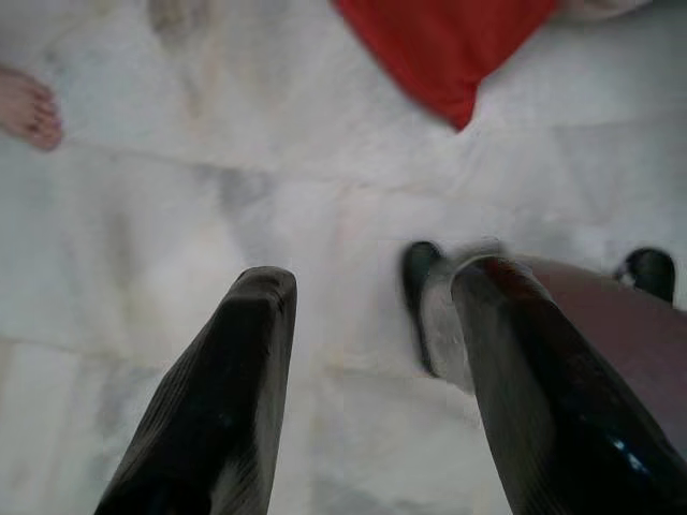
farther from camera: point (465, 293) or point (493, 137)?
point (493, 137)

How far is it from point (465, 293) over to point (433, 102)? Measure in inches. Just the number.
20.3

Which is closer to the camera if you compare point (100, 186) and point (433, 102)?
point (433, 102)

